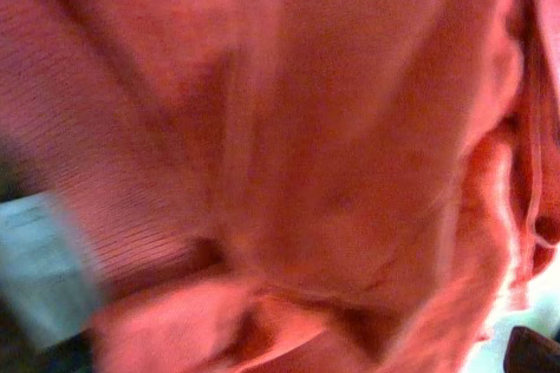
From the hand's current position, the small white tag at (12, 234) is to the left.
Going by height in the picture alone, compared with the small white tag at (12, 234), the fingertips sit lower.
